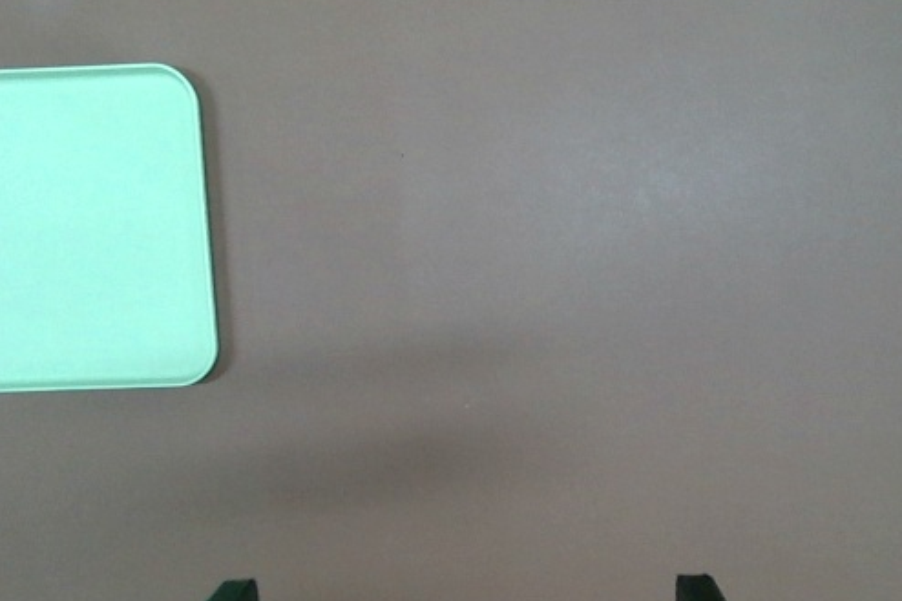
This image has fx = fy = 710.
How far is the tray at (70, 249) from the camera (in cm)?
59.0
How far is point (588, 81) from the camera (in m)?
0.57
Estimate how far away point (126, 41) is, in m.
0.57
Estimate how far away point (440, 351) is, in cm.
59.7
